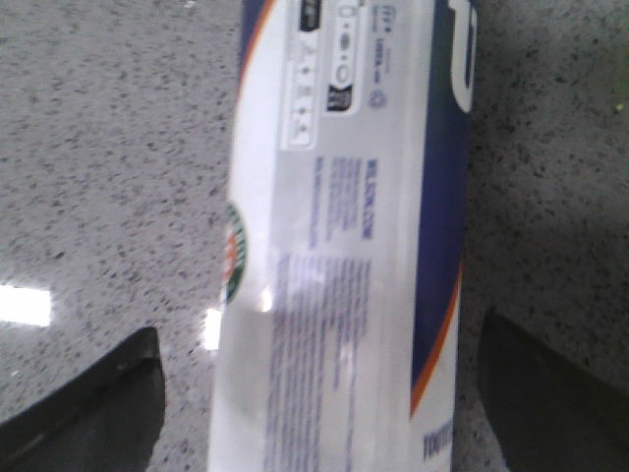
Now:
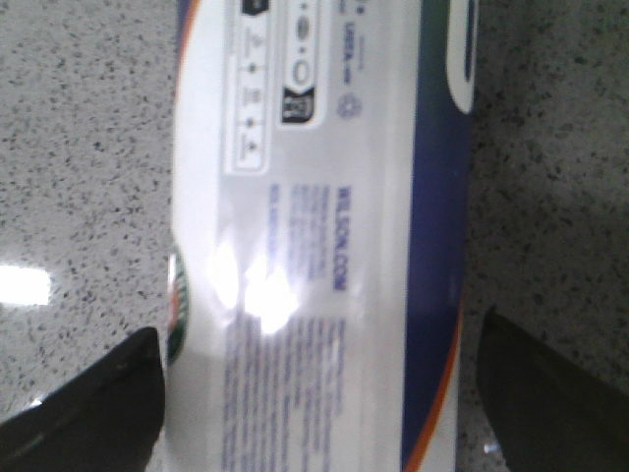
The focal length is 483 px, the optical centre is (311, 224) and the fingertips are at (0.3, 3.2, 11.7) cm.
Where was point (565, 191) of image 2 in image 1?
[548, 186]
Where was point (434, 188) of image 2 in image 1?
[440, 164]
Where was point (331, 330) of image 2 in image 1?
[360, 268]
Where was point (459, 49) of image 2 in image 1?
[461, 62]
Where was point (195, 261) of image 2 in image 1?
[252, 219]
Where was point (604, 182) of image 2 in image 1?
[581, 179]
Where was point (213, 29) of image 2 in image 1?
[275, 42]
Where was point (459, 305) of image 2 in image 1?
[459, 260]
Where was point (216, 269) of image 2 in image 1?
[272, 221]
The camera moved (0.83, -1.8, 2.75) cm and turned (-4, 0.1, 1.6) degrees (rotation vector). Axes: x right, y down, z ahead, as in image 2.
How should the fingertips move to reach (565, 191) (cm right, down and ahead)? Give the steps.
In image 1: (548, 186)
Lens distortion: small
Corrected for the turn = (548, 186) rotated by (4, -0.1, -1.6) degrees = (547, 145)
Disparity in y = 145 - 191 = -46 px
Pixels from centre = 145 - 224 = -79 px
Depth = (focal length * move down - pixels from centre * move ahead) / disparity = (483 * (-1.8) - (-79) * 2.75) / (-46) = (-869.4 - (-217.25)) / (-46) = -652.15 / (-46) = 14.2 cm
Right of the camera = (x - centre x) * depth / focal length = (565 - 311) * 14.2 / 483 = 7.5 cm
Down from the camera = (y - centre y) * depth / focal length = (191 - 224) * 14.2 / 483 = -1.0 cm
Offset = (right, down, depth) - fingertips = (7.5, -1.0, 14.2) - (0.3, 3.2, 11.7) = (7.2, -4.2, 2.5) cm
Between the fingers? no
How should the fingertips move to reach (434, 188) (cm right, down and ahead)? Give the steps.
In image 1: (440, 164)
Lens distortion: small
Corrected for the turn = (440, 164) rotated by (4, -0.1, -1.6) degrees = (438, 126)
Disparity in y = 126 - 188 = -62 px
Pixels from centre = 126 - 224 = -98 px
Depth = (focal length * move down - pixels from centre * move ahead) / disparity = (483 * (-1.8) - (-98) * 2.75) / (-62) = (-869.4 - (-269.5)) / (-62) = -599.9 / (-62) = 9.7 cm
Right of the camera = (x - centre x) * depth / focal length = (434 - 311) * 9.7 / 483 = 2.5 cm
Down from the camera = (y - centre y) * depth / focal length = (188 - 224) * 9.7 / 483 = -0.7 cm
Offset = (right, down, depth) - fingertips = (2.5, -0.7, 9.7) - (0.3, 3.2, 11.7) = (2.2, -3.9, -2.0) cm
Between the fingers? no
